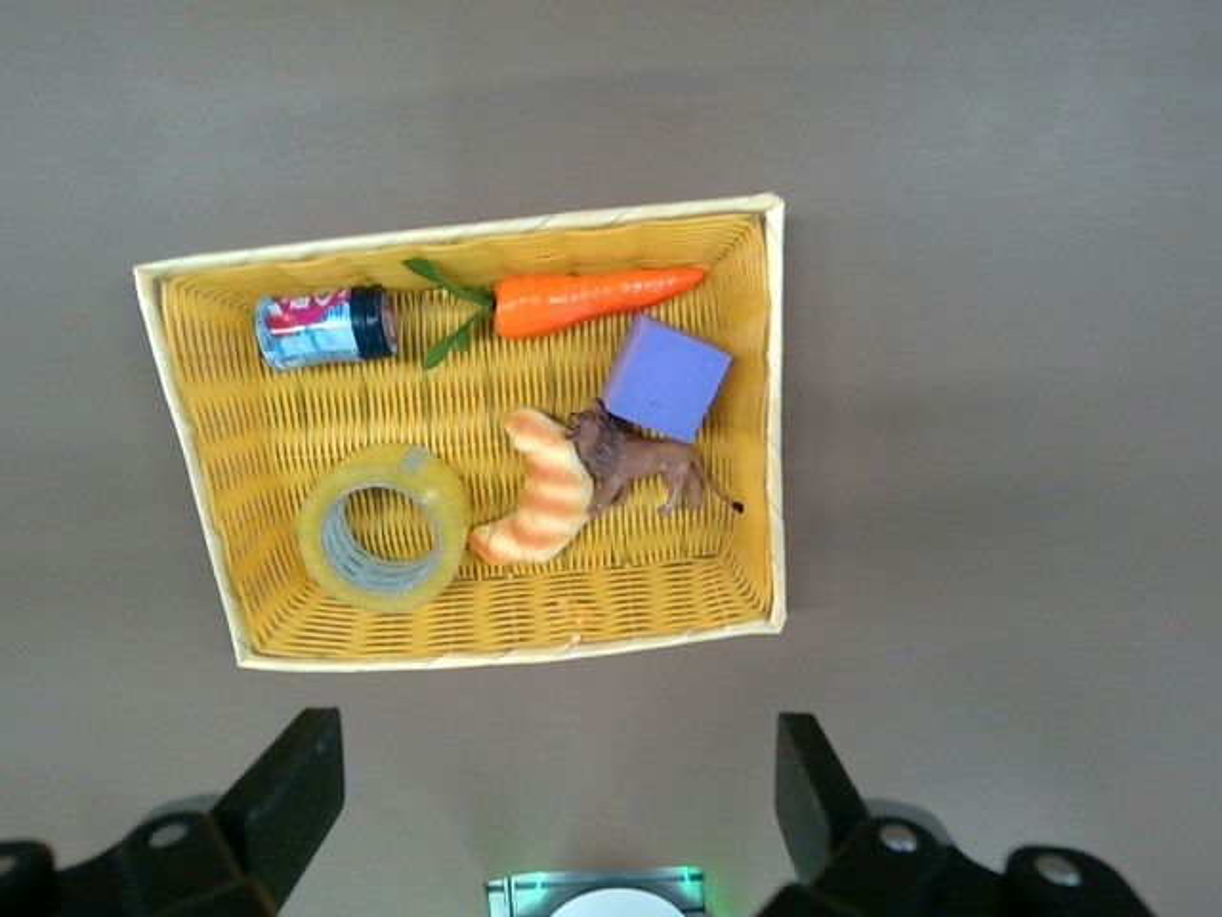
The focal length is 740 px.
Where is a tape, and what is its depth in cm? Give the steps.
Pixel: (367, 581)
Opposite edges: (298, 529), (468, 529)
Size in the image = 468 - 298 = 170 px
Actual size: about 11.3 cm
Distance from the camera = focal length * actual size / size in the image = 740 * 11.3 / 170 = 49.2 cm
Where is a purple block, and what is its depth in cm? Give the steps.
Pixel: (663, 381)
Opposite edges: (617, 359), (712, 400)
Size in the image = sqrt((712 - 617)^2 + (400 - 359)^2) = 103 px
Actual size: about 6.6 cm
Distance from the camera = focal length * actual size / size in the image = 740 * 6.6 / 103 = 47.4 cm
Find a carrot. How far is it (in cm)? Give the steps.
Pixel: (537, 304)
Opposite edges: (496, 308), (665, 298)
Size in the image = sqrt((665 - 496)^2 + (308 - 298)^2) = 169 px
Actual size: about 11.3 cm
Distance from the camera = focal length * actual size / size in the image = 740 * 11.3 / 169 = 49.5 cm
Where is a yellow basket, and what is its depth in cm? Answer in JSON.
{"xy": [642, 581], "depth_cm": 55.2}
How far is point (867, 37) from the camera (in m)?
0.47
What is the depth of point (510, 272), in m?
0.48
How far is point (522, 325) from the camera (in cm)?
48.3
